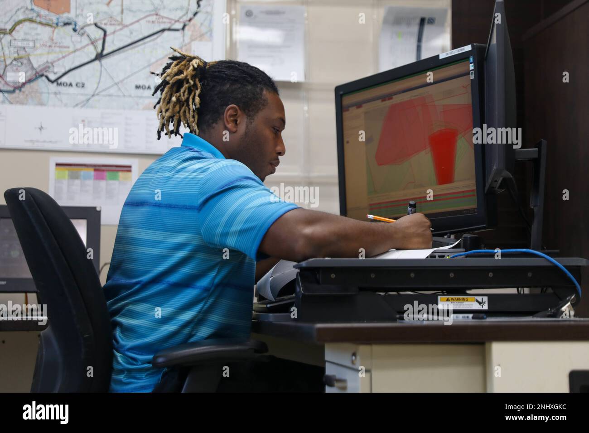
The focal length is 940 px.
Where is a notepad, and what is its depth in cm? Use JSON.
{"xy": [410, 253], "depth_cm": 169.4}
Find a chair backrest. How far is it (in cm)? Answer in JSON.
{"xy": [62, 297], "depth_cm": 167.6}
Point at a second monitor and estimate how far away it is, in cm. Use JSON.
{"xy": [414, 142], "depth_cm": 207.7}
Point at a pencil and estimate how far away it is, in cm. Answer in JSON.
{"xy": [383, 219], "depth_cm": 199.5}
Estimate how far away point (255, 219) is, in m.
1.665
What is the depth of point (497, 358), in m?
1.447
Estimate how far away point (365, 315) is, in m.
1.595
